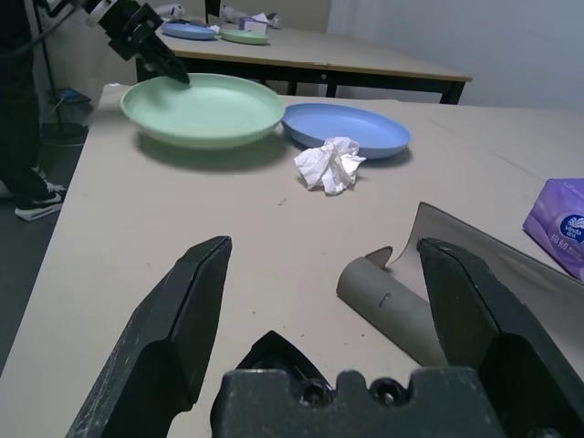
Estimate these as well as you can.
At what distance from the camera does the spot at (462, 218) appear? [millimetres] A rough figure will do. 368 mm
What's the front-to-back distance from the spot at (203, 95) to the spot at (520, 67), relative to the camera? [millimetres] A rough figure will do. 943 mm
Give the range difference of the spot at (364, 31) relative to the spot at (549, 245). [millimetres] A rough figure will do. 1953 mm
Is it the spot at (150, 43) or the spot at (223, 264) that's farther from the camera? the spot at (150, 43)
